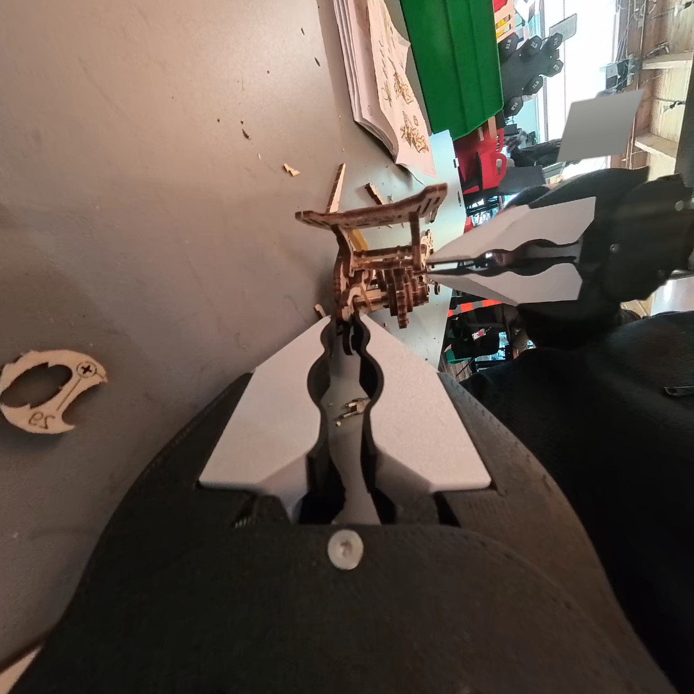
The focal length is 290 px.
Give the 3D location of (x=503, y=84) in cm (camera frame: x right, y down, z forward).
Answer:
(77.4, -129.8, 144.1)

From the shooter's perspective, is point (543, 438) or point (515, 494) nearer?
point (515, 494)

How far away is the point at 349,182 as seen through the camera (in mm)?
204

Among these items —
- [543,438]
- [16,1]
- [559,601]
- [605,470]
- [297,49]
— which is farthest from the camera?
[543,438]

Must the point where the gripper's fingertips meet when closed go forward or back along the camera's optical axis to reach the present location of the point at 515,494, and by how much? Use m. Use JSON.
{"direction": "back", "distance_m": 0.091}

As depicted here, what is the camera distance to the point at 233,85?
0.397 ft

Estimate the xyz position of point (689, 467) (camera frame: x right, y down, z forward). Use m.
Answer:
(0.197, 0.069, 0.168)

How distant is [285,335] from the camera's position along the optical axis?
0.132 meters

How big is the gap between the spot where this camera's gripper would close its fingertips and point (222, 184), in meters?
0.078

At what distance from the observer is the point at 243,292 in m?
0.114

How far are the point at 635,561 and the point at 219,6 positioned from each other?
352 millimetres

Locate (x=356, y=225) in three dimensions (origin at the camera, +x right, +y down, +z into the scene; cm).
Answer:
(0.4, -5.3, 12.7)

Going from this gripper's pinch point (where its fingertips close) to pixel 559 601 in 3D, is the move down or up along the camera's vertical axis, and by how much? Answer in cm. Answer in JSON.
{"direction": "down", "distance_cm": 5.4}

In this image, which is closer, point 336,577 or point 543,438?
point 336,577

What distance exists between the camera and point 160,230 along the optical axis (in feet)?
0.294

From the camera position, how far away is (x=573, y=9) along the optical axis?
4.153 metres

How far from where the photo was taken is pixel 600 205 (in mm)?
175

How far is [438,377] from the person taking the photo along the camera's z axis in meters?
0.093

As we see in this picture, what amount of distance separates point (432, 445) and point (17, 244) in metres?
0.104

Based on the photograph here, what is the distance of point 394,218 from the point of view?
0.395 feet

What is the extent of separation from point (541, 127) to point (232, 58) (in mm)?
6096

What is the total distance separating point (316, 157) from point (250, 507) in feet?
0.592

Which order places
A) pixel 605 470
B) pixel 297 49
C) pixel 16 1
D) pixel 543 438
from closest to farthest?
pixel 16 1 → pixel 297 49 → pixel 605 470 → pixel 543 438

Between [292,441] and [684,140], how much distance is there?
200.25 inches

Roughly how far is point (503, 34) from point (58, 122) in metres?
0.752

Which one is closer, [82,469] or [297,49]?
[82,469]

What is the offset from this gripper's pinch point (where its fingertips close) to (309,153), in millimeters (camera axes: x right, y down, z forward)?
(-21, -93, 12)
